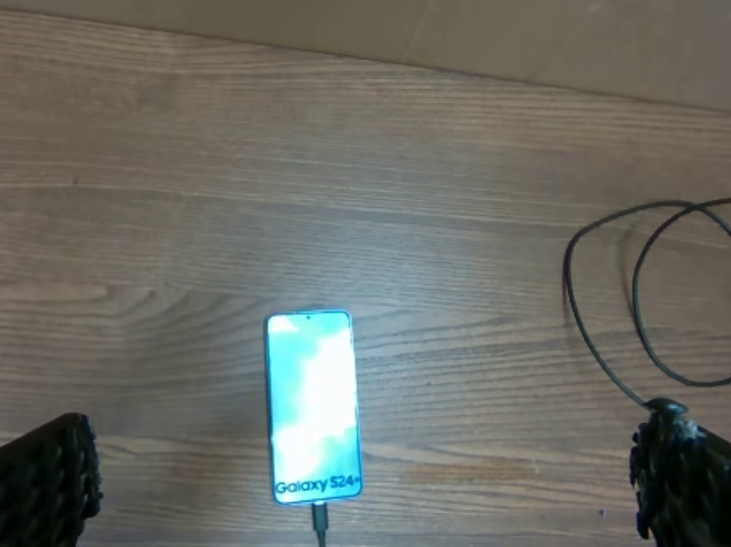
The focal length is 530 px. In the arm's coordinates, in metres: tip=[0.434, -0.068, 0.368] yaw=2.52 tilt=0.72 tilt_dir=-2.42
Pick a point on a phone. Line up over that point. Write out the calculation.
Phone: pixel (309, 336)
Going straight down, the gripper lands at: (265, 396)
Offset right in the picture: about 0.036 m
Offset up in the picture: about 0.051 m
Picture right, in the arm's axes = (cos(yaw), sin(yaw)) = (cos(2.52), sin(2.52)) = (-0.813, 0.582)
Picture up, in the arm's axes = (-sin(yaw), cos(yaw)) = (-0.582, -0.813)
Move = offset right * picture right + offset up * picture up = 0.036 * (-0.813, 0.582) + 0.051 * (-0.582, -0.813) = (-0.059, -0.021) m
New position = tip + move = (0.434, -0.068) + (-0.059, -0.021) = (0.375, -0.089) m
Length of the move = sqrt((-0.059)^2 + (-0.021)^2) = 0.063 m
Already lined up (within 0.02 m)? 0.063 >= 0.02, so no
